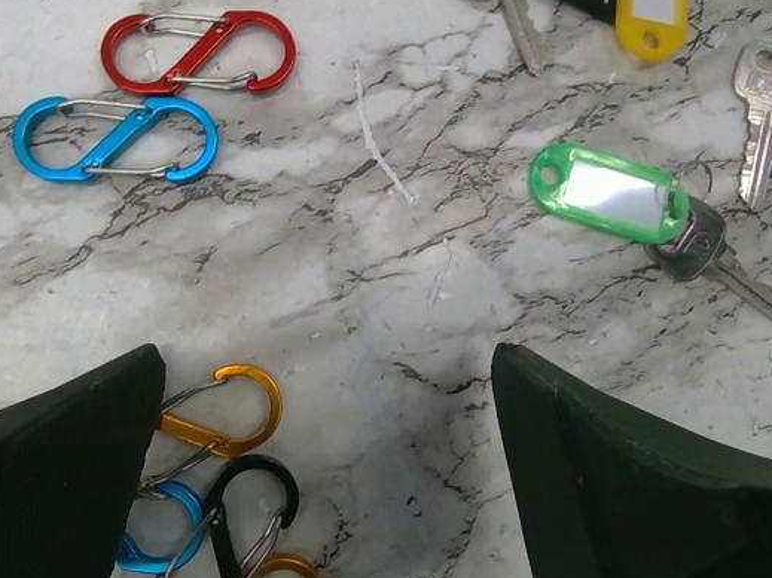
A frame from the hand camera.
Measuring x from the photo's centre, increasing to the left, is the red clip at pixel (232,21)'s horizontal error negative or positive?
positive
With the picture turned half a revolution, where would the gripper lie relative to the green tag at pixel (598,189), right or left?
right
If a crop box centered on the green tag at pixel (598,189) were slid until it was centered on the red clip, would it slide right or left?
left
